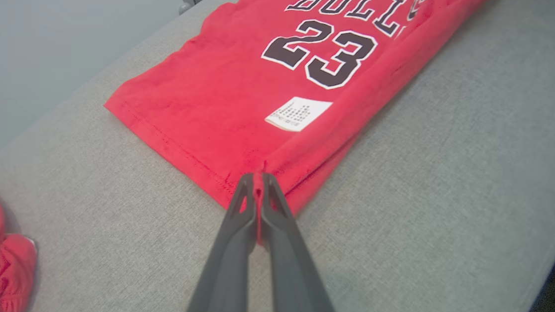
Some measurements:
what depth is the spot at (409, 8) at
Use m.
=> approx. 0.255 m
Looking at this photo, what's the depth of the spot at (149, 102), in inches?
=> approx. 9.1 in
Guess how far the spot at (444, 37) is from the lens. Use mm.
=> approx. 230 mm
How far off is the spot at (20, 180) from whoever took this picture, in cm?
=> approx. 22.6 cm
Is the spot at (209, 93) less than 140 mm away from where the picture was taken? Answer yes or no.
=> no
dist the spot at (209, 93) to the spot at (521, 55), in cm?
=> approx. 29.6 cm
